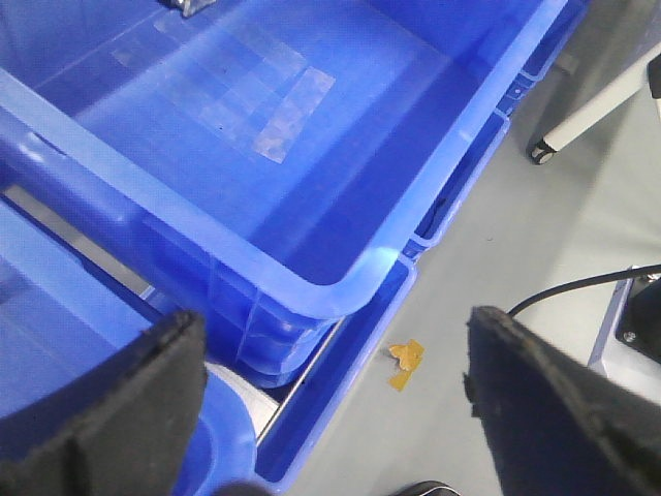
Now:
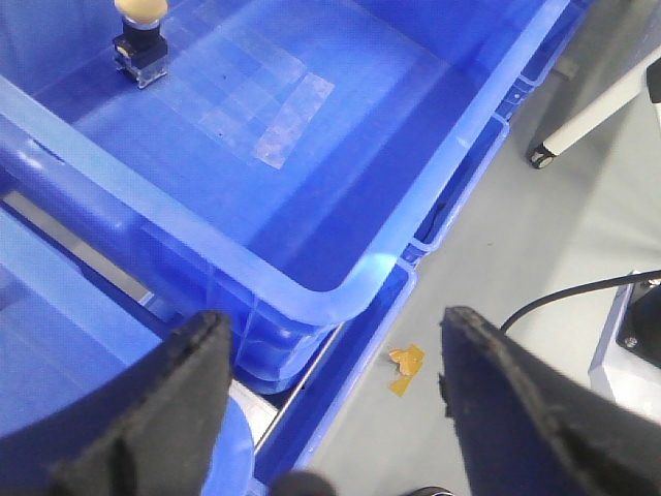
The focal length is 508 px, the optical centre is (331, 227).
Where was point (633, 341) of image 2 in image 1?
[632, 335]
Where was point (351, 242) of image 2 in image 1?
[352, 237]
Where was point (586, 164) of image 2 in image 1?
[586, 160]
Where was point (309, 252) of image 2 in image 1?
[310, 247]
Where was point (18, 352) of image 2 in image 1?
[18, 346]
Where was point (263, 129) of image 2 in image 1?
[264, 123]
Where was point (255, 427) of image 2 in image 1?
[257, 420]
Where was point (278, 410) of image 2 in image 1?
[279, 404]
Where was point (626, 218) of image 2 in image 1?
[626, 214]
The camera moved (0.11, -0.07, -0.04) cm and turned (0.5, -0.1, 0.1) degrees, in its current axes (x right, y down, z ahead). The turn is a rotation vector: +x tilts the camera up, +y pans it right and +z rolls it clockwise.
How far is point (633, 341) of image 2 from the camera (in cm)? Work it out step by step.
In image 1: (632, 335)
Lens distortion: small
With the camera's turn undone = (632, 335) rotated by (-0.5, 0.1, -0.1) degrees = (634, 339)
Parallax in y = 339 - 341 = -2 px, too small to triangulate
Depth ~ 46.1 cm
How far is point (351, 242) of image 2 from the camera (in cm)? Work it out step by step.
In image 1: (352, 237)
Lens distortion: small
With the camera's turn undone = (352, 237) rotated by (-0.5, 0.1, -0.1) degrees = (353, 241)
Parallax in x = 353 - 351 = 2 px, too small to triangulate
Depth ~ 44.5 cm
